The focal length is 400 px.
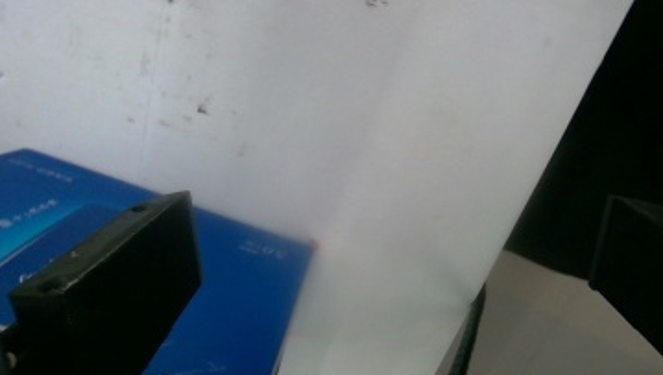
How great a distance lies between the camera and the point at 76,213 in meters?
0.274

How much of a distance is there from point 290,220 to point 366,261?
0.071 metres

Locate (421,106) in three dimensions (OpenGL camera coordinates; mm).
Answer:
(66, 59, -288)

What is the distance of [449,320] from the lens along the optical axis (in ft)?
1.130

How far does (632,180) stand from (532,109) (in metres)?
0.195

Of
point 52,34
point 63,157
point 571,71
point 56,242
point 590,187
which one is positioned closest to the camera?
point 56,242

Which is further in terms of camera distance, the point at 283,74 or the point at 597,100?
the point at 597,100

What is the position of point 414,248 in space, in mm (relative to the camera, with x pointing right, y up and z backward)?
(68, -50, -325)

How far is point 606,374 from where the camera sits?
3.571 ft

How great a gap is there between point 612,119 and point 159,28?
0.433 metres

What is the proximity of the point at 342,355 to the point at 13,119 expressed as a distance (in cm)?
33.5

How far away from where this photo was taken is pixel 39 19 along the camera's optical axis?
0.977 feet

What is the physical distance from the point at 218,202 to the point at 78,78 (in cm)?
13.6

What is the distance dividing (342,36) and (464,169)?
132 millimetres

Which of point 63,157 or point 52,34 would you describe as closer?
point 52,34

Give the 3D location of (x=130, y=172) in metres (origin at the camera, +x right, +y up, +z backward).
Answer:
(-0.161, 0.012, -0.330)

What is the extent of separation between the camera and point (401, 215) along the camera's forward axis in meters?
0.317

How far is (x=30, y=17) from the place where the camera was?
29.8cm

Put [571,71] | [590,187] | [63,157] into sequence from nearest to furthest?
[571,71], [63,157], [590,187]

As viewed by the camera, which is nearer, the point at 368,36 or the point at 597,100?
the point at 368,36

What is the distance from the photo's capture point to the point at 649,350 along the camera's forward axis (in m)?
1.043

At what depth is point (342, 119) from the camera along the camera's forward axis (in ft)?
0.974

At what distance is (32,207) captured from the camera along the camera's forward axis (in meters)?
0.265
